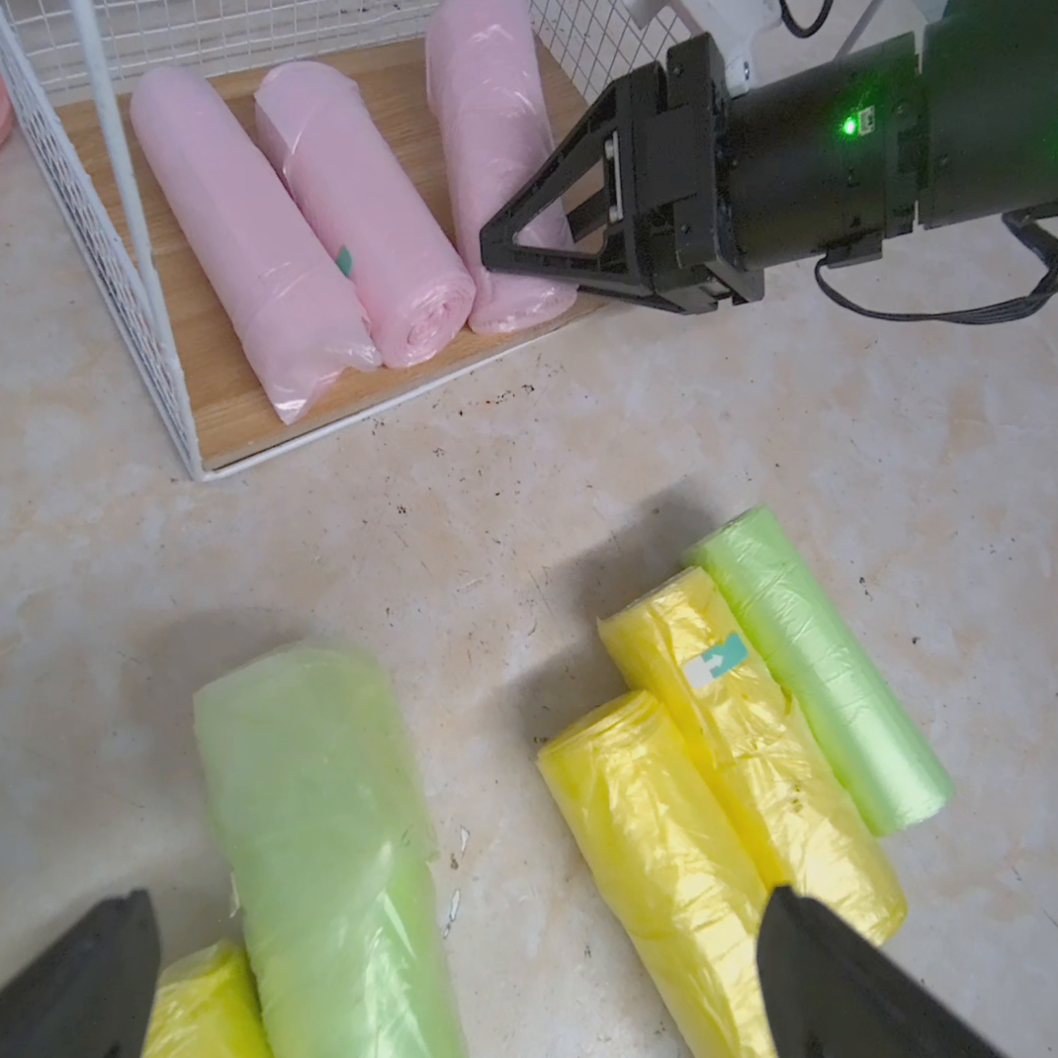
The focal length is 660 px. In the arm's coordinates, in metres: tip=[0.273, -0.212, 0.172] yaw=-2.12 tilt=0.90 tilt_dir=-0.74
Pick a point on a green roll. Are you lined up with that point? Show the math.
Green roll: pixel (330, 837)
Spot straight below the gripper: (351, 880)
Offset right in the image ≈ -0.007 m
Offset up in the image ≈ 0.011 m
Image right, in the arm's axes = (cos(yaw), sin(yaw)) = (cos(-2.12), sin(-2.12)) = (-0.522, -0.853)
Image up, in the arm's axes = (-sin(yaw), cos(yaw)) = (0.853, -0.522)
Move = offset right · image right + offset up · image up = -0.007 · (-0.522, -0.853) + 0.011 · (0.853, -0.522) = (0.013, 0.000) m
Target = tip + move = (0.273, -0.212) + (0.013, 0.000) = (0.286, -0.212) m
Length of the move = √(0.013² + 0.000²) = 0.013 m
Lined up (within 0.02 m)? 0.013 < 0.02, so yes
